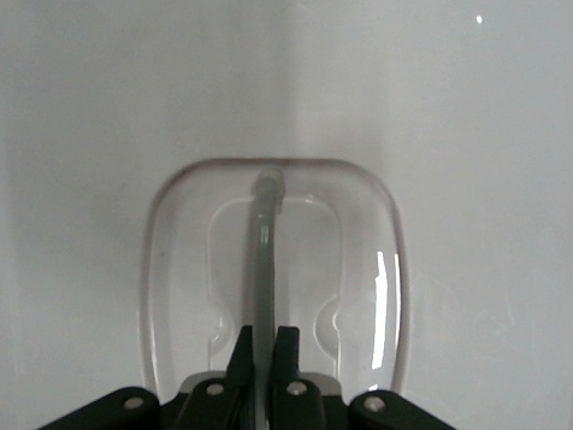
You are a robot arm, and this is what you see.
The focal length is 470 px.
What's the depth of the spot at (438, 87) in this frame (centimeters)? It's about 16.8 centimeters away.
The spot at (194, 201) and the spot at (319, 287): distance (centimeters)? 5.9 centimeters
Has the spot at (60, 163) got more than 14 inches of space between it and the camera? no
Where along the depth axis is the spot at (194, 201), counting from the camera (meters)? 0.180 meters, roughly.
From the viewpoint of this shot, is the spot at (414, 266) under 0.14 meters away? no
